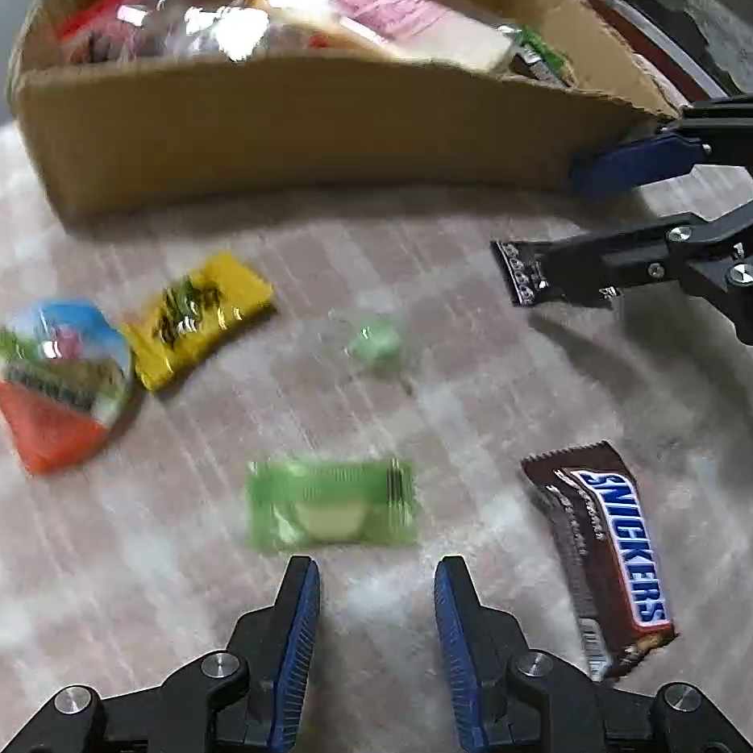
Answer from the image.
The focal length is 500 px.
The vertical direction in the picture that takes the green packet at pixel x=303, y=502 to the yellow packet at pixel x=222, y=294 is up.
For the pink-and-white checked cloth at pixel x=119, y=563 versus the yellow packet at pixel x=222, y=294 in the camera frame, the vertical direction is down.
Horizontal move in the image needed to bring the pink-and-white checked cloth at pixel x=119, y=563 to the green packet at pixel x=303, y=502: right.
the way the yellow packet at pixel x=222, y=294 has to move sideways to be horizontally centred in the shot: right.
